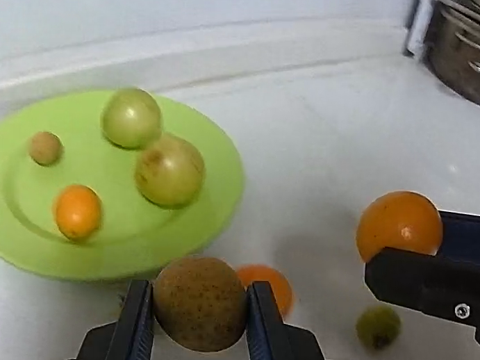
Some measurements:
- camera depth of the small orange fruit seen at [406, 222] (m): 0.132
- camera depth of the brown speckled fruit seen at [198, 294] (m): 0.107
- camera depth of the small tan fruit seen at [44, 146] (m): 0.324
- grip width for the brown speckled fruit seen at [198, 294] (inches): 0.9
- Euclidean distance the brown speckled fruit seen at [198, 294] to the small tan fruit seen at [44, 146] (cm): 25.7
